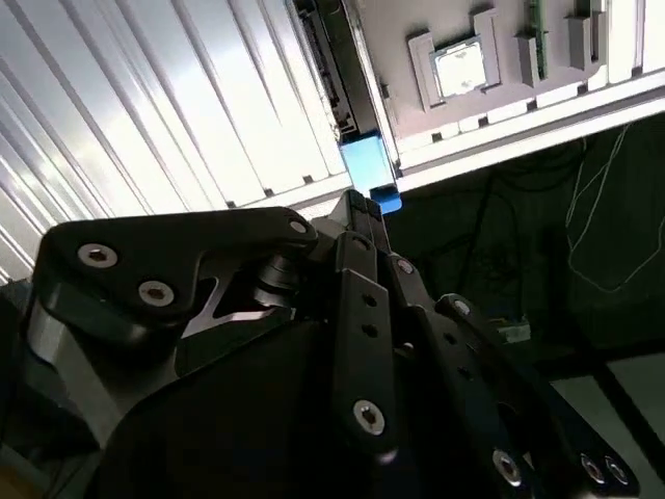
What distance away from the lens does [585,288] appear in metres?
1.45

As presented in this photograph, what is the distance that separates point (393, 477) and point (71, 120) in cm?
39.9

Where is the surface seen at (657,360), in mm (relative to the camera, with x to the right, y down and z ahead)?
(1303, 450, 1623)

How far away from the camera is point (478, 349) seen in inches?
4.28

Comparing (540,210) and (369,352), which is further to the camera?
(540,210)

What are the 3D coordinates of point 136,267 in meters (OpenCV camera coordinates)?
(-0.035, 0.004, 0.074)

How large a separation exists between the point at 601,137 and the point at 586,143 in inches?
1.58

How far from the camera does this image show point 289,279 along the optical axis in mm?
111

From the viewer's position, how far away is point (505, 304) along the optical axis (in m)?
1.48

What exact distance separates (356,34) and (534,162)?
1.20 m

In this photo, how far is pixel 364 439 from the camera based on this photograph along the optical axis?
61mm

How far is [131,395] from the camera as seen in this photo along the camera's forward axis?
65 mm

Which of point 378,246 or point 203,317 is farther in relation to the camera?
point 378,246

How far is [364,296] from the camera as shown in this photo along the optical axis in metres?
0.10

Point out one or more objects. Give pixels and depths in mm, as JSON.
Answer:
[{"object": "fixture", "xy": [447, 25], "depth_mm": 297}]

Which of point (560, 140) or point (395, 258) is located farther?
point (560, 140)

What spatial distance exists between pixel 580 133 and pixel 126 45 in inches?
14.86

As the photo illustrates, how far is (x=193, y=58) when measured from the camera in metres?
0.32
